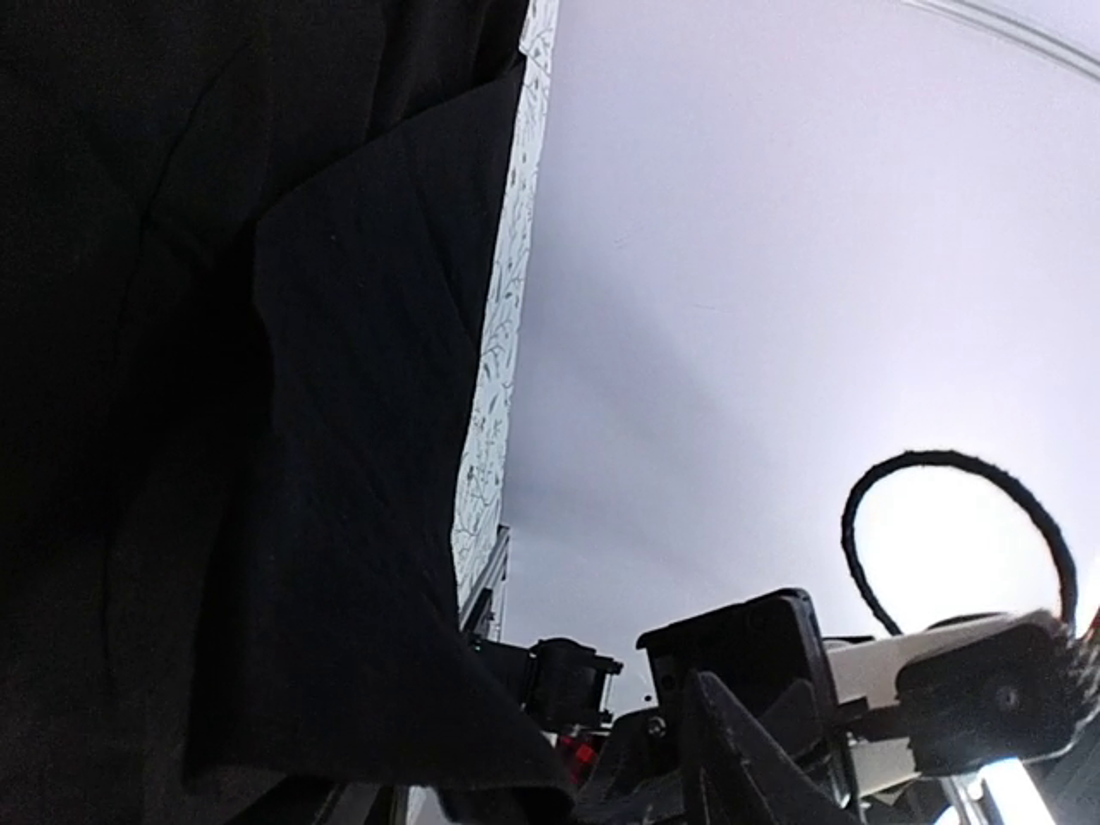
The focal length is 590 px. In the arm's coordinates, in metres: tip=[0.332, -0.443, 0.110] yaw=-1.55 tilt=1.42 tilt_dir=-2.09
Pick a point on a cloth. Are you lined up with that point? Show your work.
Cloth: pixel (250, 189)
Going straight down, the gripper lands at: (115, 572)
Error right in the image ≈ 0.094 m
Error up in the image ≈ 0.030 m
Image right, in the arm's axes = (cos(yaw), sin(yaw)) = (cos(-1.55), sin(-1.55)) = (0.021, -1.000)
Image up, in the arm's axes = (-sin(yaw), cos(yaw)) = (1.000, 0.021)
Move = error right × image right + error up × image up = 0.094 × (0.021, -1.000) + 0.030 × (1.000, 0.021) = (0.032, -0.093) m
Target = tip + move = (0.332, -0.443) + (0.032, -0.093) = (0.364, -0.536) m
Length of the move = √(0.032² + (-0.093)²) = 0.098 m
Lined up (within 0.02 m)? 0.098 ≥ 0.02, so no
